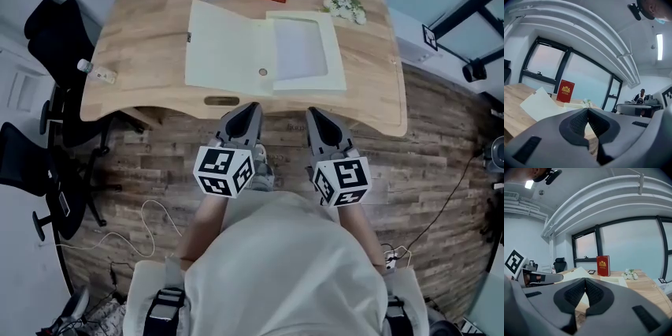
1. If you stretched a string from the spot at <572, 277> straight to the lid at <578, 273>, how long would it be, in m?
0.098 meters
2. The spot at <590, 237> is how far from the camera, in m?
1.377 meters
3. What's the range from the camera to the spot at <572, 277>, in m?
0.386 meters
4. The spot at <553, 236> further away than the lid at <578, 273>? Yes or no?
yes
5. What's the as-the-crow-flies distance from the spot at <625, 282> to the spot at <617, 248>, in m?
0.897 meters
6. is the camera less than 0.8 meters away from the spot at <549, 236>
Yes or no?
no
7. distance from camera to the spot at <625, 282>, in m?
0.305 meters
